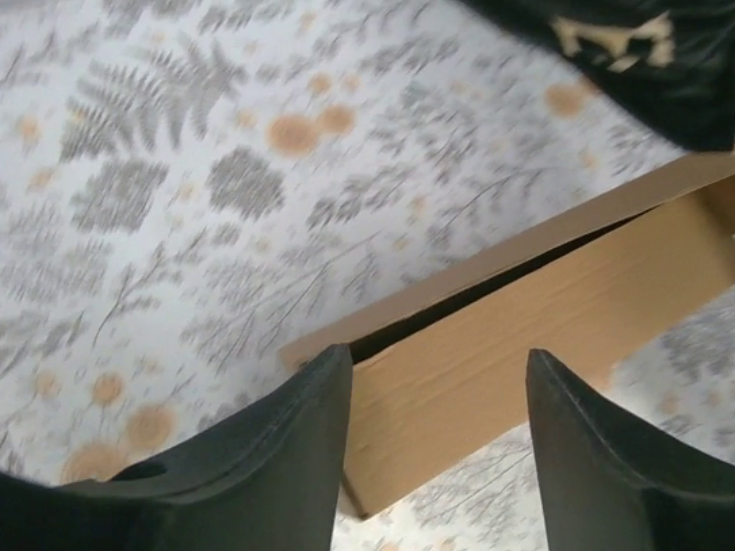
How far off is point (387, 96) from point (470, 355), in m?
0.326 meters.
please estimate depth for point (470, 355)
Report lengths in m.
0.269 meters.
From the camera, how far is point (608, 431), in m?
0.085 meters.
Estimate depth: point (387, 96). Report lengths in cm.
52.7 centimeters.
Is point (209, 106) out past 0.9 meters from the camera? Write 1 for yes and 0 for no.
0
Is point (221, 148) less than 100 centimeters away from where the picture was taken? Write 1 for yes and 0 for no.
1
